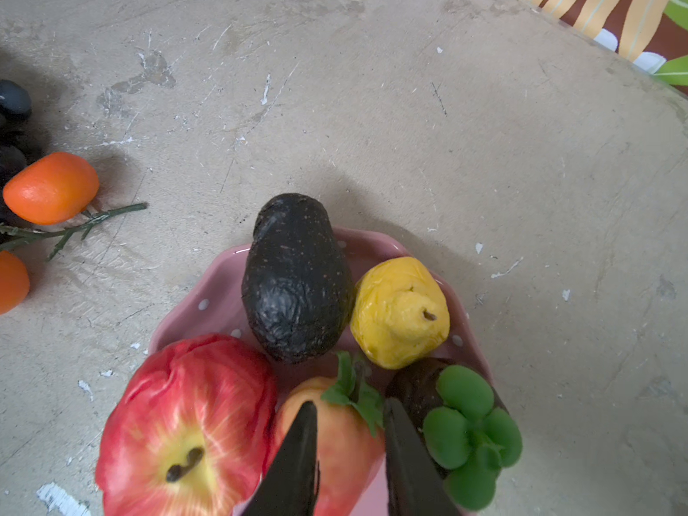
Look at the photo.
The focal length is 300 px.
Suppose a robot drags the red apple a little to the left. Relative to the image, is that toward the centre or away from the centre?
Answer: away from the centre
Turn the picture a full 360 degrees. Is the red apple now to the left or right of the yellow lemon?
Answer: left
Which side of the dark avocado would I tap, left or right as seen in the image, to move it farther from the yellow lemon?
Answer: right
